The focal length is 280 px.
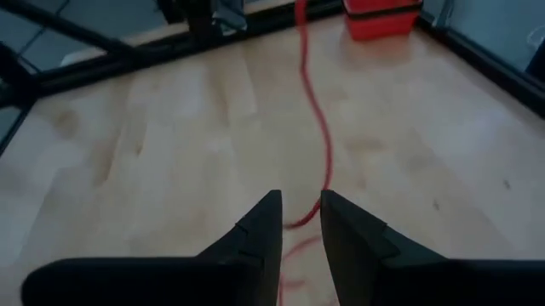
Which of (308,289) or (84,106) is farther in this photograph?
(84,106)

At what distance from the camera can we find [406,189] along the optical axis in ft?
0.898

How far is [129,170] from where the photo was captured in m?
0.360

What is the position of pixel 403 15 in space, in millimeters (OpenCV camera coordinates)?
(200, -216, 426)

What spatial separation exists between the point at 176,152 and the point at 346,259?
32.8 centimetres

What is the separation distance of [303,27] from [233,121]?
26.8cm

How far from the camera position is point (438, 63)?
1.285ft

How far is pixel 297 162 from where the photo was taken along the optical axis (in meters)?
0.320

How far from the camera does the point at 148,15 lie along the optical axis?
8.658 ft

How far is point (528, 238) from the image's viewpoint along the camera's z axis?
0.226 meters

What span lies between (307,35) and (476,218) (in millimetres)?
400

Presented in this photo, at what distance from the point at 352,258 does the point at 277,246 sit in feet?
0.082

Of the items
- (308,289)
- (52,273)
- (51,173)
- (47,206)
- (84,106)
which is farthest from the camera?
(84,106)

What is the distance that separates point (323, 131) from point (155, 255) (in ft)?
0.764

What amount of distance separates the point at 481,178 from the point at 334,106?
183 millimetres

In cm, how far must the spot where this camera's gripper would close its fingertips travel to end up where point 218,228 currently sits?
19.5

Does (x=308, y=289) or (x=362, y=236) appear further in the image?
(x=308, y=289)

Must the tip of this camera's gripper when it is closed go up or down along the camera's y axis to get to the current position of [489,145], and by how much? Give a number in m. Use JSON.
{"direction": "up", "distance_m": 0.027}

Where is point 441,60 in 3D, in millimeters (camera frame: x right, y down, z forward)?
(240, -135, 394)

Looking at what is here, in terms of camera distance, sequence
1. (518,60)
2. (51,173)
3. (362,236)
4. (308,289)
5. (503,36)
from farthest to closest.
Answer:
(503,36)
(518,60)
(51,173)
(308,289)
(362,236)

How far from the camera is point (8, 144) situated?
1.477 feet

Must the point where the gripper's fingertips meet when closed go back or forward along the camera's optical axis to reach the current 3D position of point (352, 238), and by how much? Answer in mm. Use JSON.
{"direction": "back", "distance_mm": 38}

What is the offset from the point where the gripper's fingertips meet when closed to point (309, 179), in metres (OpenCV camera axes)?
(0.027, 0.010, 0.192)

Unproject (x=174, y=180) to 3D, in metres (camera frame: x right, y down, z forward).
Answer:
(-0.122, 0.032, 0.334)

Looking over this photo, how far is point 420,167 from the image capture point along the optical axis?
28.8 cm

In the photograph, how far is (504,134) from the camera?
295 millimetres
